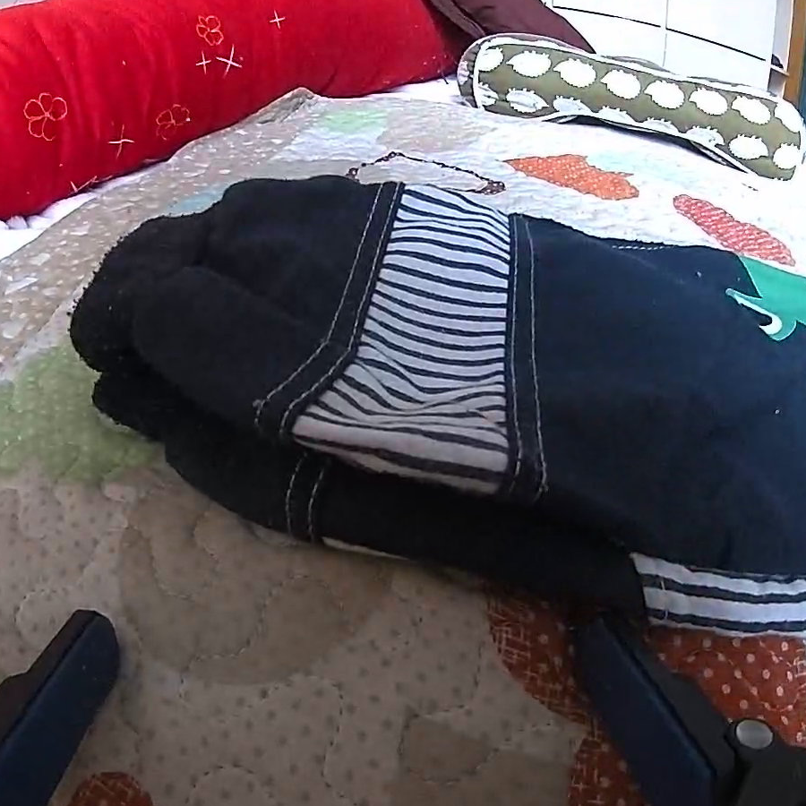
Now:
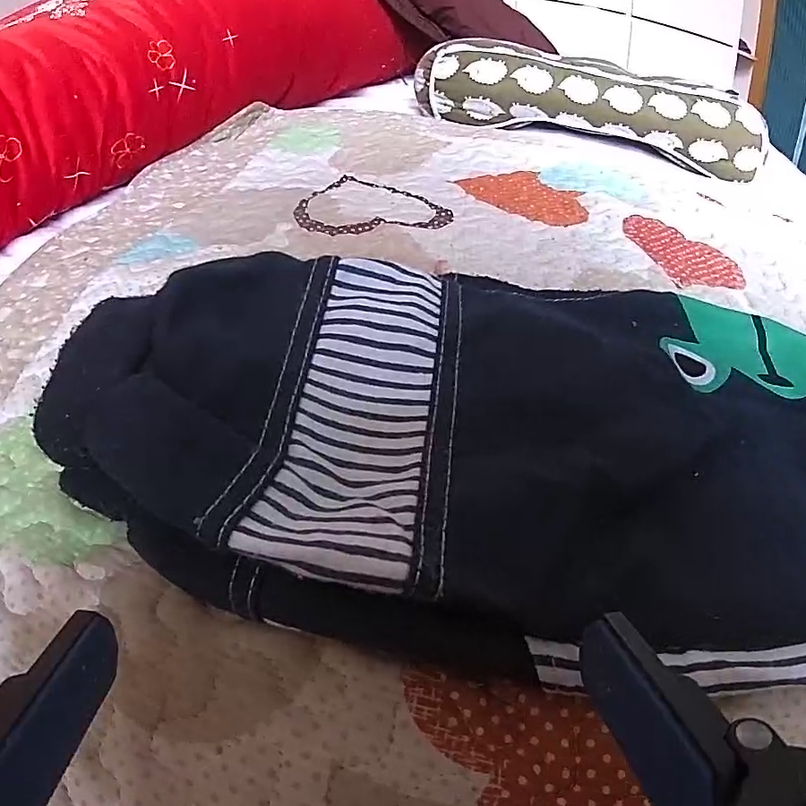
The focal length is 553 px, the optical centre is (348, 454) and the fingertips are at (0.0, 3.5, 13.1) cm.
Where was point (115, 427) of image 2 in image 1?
[165, 318]
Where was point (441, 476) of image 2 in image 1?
[528, 382]
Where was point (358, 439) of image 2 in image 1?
[432, 350]
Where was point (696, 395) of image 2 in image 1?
[767, 341]
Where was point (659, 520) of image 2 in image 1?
[750, 450]
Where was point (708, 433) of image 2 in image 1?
[784, 374]
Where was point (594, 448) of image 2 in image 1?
[679, 372]
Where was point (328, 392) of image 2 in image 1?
[397, 305]
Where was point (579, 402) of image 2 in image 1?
[659, 331]
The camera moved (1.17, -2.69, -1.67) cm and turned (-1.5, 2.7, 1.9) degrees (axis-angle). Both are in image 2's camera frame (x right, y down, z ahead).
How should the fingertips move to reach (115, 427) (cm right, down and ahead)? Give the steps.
Match in image 1: (165, 318)
Lens distortion: small
Corrected for the turn = (165, 318) rotated by (1.5, -2.7, -1.9) degrees = (129, 307)
Shift in y = 307 - 427 = -120 px
Pixels from centre = 307 - 454 = -147 px
Depth = (focal length * move down - pixels from centre * move ahead) / shift = (553 * (-2.69) - (-147) * (-1.67)) / (-120) = (-1487.57 - 245.49) / (-120) = -1733.06 / (-120) = 14.4 cm
Right of the camera ≈ -6.6 cm
Down from the camera ≈ -0.7 cm
From the fingertips = (right, down, depth) - fingertips = (-6.6, -0.7, 14.4) - (0.0, 3.5, 13.1) = (-6.6, -4.2, 1.3) cm
Would the fingertips close on that exact spot? no
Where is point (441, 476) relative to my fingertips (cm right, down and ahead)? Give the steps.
Match in image 1: (528, 382)
Lens distortion: small
Corrected for the turn = (528, 382) rotated by (1.5, -2.7, -1.9) degrees = (498, 363)
Shift in y = 363 - 476 = -113 px
Pixels from centre = 363 - 454 = -91 px
Depth = (focal length * move down - pixels from centre * move ahead) / shift = (553 * (-2.69) - (-91) * (-1.67)) / (-113) = (-1487.57 - 151.97) / (-113) = -1639.54 / (-113) = 14.5 cm
Right of the camera = (x - centre x) * depth / focal length = (441 - 348) * 14.5 / 553 = 2.4 cm
Down from the camera = (y - centre y) * depth / focal length = (476 - 454) * 14.5 / 553 = 0.6 cm
From the fingertips = (right, down, depth) - fingertips = (2.4, 0.6, 14.5) - (0.0, 3.5, 13.1) = (2.4, -2.9, 1.4) cm
Would the fingertips close on that exact spot? no
